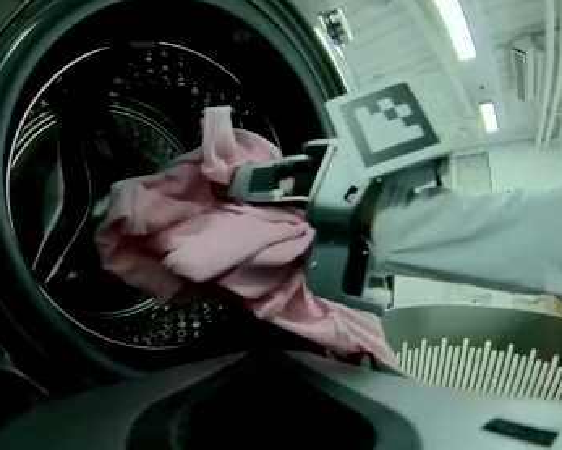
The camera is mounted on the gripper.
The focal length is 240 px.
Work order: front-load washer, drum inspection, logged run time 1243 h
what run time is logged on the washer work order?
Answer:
1243 h
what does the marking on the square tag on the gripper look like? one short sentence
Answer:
It's a black-and-white blocky fiducial-style pattern.
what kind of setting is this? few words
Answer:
Indoor room with ceiling strip lights
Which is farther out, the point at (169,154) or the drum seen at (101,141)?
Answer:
point at (169,154)
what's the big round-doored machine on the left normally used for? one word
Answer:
Washing
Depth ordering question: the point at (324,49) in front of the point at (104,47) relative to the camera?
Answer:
Nope.
